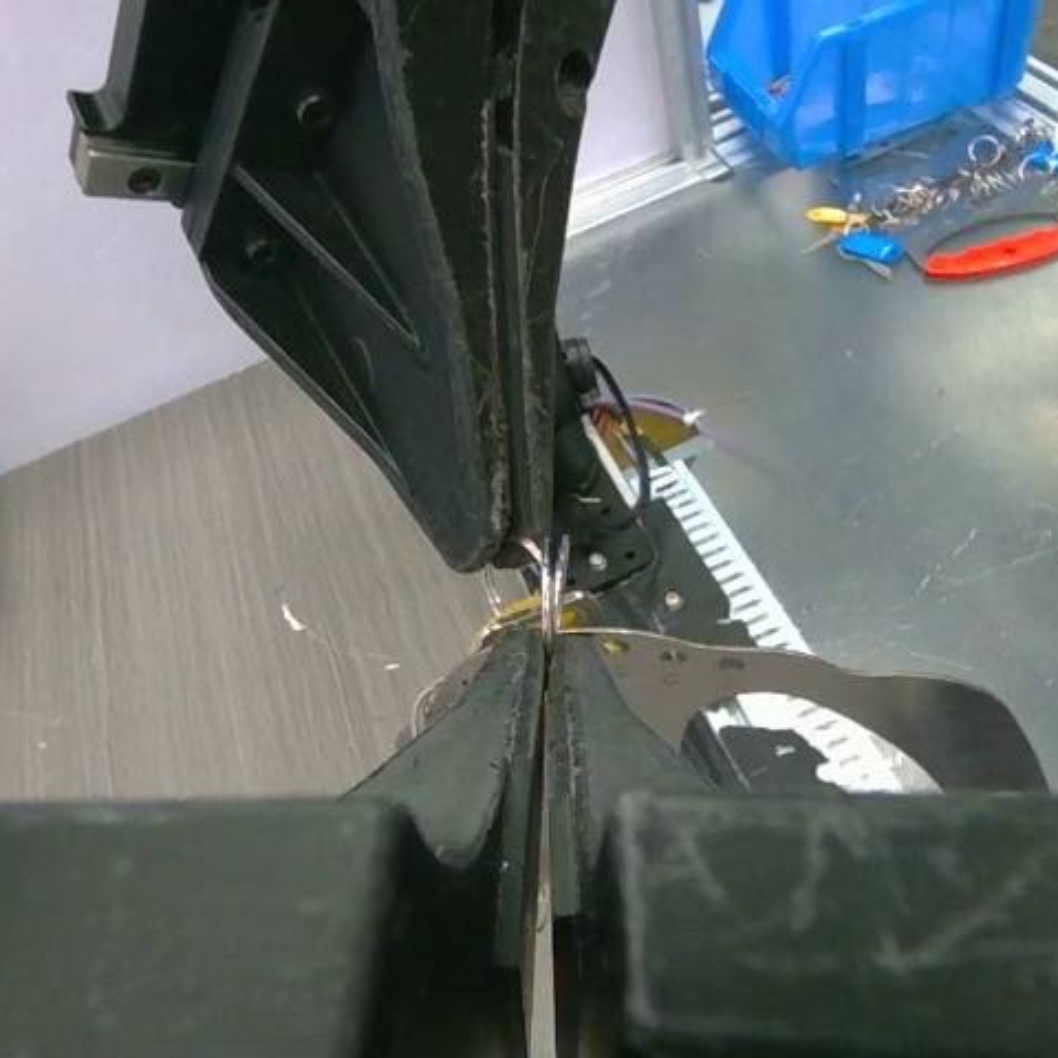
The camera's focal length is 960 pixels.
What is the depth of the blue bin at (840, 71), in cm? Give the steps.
Actual size ≈ 24.6 cm
Edge pixels: (719, 83), (1015, 83)
Size in pixels = 1015 - 719 = 296 px
Depth = focal length × actual size / size in pixels = 960 × 24.6 / 296 = 79.8 cm
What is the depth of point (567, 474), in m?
0.61
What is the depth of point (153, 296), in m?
0.78
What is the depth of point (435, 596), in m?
0.62
